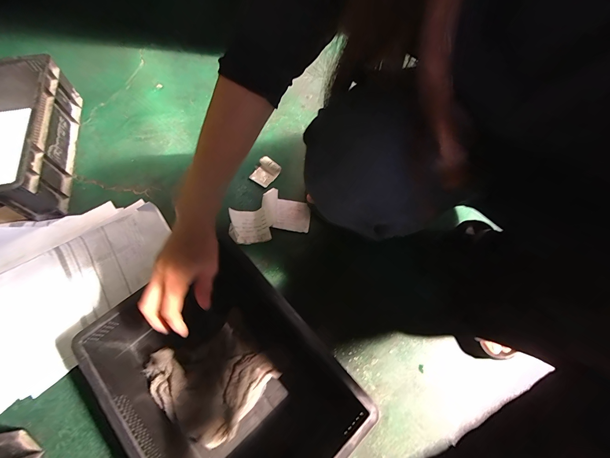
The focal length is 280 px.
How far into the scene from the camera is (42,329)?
458 mm

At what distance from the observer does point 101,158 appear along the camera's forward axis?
61.4cm

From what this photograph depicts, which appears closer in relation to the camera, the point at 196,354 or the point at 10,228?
the point at 196,354

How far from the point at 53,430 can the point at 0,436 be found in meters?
0.058

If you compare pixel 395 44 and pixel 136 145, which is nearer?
pixel 395 44

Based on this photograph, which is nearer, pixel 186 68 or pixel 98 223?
pixel 98 223

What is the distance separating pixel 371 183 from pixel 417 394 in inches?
16.64

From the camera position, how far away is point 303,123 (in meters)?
0.705

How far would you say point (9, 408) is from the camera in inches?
16.67

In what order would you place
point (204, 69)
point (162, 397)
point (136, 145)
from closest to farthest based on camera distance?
1. point (162, 397)
2. point (136, 145)
3. point (204, 69)

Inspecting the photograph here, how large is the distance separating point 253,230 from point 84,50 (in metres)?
0.829

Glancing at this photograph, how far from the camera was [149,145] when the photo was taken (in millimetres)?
642

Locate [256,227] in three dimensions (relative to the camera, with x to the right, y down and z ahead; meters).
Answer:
(-0.098, -0.004, 0.565)

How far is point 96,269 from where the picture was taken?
510mm

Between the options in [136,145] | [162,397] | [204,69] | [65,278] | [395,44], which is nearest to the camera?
[395,44]

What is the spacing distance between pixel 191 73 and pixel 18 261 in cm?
57.5

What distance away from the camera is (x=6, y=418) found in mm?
420

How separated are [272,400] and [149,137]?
613 millimetres

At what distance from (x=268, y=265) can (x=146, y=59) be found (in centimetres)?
69.8

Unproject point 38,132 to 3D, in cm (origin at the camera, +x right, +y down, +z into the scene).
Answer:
(-49.4, -17.8, 51.7)

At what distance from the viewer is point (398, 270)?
0.521 meters

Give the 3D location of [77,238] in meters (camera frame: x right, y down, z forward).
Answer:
(-0.427, 0.017, 0.523)

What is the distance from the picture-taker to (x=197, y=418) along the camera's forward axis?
1.342ft
